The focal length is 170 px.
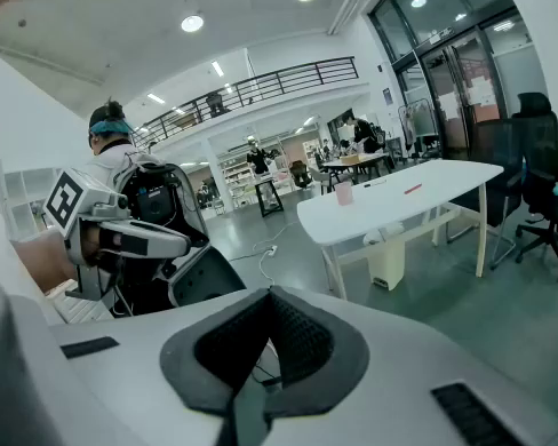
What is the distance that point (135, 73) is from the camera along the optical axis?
3.055m

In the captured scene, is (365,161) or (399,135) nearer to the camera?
(365,161)

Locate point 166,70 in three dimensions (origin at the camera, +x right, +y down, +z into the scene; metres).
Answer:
(-3.420, -4.544, 3.442)

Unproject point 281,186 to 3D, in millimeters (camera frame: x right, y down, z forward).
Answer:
(97, -1185, 5614)

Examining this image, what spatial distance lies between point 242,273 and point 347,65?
6446 millimetres

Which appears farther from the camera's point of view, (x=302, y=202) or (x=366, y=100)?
(x=366, y=100)

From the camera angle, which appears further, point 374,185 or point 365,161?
point 365,161

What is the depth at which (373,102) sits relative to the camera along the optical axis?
13.961 feet

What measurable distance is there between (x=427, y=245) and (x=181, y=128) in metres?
6.244

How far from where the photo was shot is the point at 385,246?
992 millimetres

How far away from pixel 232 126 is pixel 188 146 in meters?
1.461

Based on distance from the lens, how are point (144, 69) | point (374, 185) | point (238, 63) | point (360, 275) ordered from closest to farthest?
point (374, 185) → point (360, 275) → point (144, 69) → point (238, 63)

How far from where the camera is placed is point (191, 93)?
4618 mm

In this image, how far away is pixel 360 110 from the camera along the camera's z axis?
16.209ft

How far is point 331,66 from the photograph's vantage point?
13.226 feet

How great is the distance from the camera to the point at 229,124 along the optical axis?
4.330 metres

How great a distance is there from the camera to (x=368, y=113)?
14.921 feet

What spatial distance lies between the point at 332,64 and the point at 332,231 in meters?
6.141

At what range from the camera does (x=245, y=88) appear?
13.792ft

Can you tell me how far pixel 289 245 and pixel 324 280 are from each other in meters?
0.859

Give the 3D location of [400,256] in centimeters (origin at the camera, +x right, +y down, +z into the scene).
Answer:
(85.8, 25.5, 109.7)

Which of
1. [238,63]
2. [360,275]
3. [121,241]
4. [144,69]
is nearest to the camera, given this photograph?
[121,241]

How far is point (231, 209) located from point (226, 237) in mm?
2067
